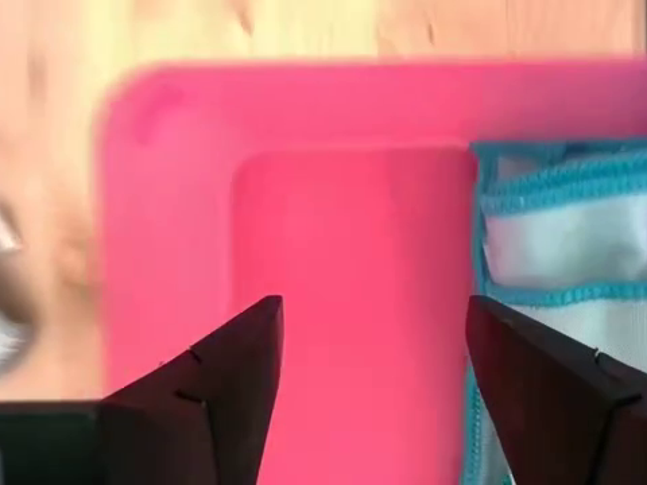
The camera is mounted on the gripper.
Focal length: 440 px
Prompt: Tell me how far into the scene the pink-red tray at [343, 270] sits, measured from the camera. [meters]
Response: That's 0.177 m.

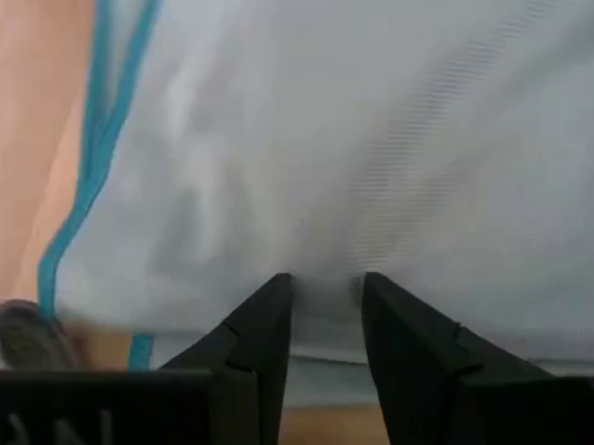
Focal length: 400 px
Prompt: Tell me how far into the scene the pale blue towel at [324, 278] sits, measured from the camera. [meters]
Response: That's 0.118 m.

